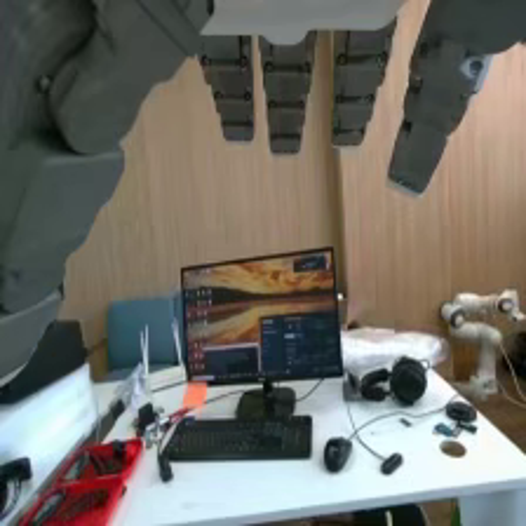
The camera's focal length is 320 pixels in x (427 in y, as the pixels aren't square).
**Question:** Give an estimate of the overall length of the monitor. Report lengths in mm.
**Answer:** 530 millimeters

